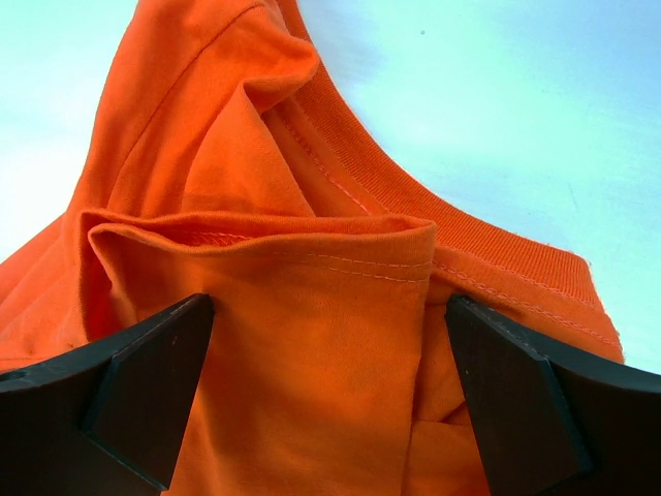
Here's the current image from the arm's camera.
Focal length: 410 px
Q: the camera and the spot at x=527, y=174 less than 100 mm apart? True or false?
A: false
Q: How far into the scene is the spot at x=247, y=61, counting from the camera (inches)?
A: 6.0
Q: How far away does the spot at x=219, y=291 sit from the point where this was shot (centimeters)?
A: 13.6
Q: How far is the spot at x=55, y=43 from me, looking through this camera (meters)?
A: 0.204
